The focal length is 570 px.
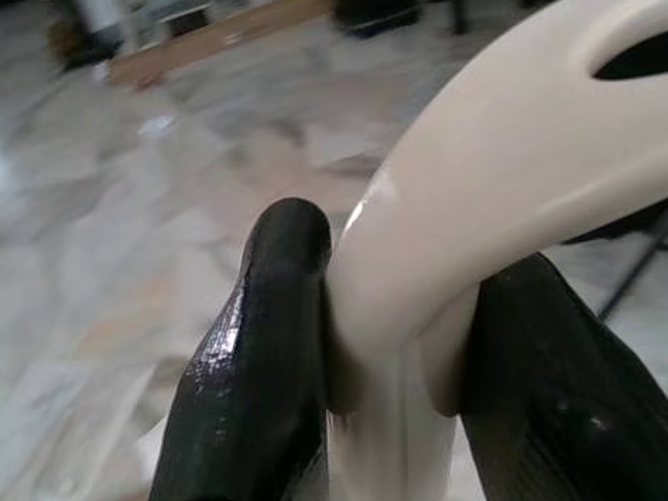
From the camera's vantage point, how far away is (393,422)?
3.13 inches

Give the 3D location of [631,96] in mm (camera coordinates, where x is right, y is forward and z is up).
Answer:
(38, 74, 20)

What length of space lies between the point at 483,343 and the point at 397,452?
0.025m

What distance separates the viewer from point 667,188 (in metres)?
0.078

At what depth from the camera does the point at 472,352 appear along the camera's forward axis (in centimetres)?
7.5

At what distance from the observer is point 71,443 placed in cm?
103.1

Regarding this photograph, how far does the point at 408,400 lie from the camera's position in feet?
0.251

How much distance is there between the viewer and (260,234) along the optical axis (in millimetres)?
97

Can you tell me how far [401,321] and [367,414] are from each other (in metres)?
0.017

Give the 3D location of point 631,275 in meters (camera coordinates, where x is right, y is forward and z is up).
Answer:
(0.459, 0.893, -0.039)

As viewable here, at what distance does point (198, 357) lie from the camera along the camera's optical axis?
0.071 m

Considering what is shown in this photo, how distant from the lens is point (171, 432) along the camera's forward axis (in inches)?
2.62

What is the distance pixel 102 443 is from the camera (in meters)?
1.016

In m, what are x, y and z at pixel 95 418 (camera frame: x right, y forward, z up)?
(-0.449, 1.061, -0.316)
